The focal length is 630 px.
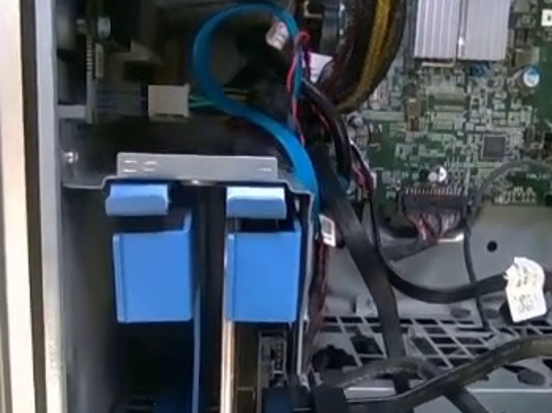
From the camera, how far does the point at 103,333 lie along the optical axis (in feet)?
0.766

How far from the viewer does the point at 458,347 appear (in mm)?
288

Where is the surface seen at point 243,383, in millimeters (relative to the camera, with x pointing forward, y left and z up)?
(187, 10, -54)

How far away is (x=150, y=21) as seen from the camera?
0.710 ft

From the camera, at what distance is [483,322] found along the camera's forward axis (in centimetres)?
31.0

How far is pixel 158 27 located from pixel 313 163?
76 mm

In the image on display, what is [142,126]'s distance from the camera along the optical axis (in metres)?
0.222

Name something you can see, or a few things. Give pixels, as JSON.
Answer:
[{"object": "black disk wire", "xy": [473, 371]}]

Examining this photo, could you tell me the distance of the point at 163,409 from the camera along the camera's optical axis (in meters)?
0.262

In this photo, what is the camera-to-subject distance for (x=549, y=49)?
307 mm

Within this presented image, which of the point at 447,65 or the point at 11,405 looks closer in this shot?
the point at 447,65

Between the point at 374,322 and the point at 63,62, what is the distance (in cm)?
21.3

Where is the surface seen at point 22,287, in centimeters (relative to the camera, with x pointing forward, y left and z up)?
(33.4, 13.9, -4.5)

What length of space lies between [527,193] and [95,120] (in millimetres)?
225

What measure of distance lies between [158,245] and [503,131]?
0.206m

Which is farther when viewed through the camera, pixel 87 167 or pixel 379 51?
pixel 379 51

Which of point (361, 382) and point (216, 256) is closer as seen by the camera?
point (216, 256)

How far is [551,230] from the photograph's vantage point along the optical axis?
0.336 meters
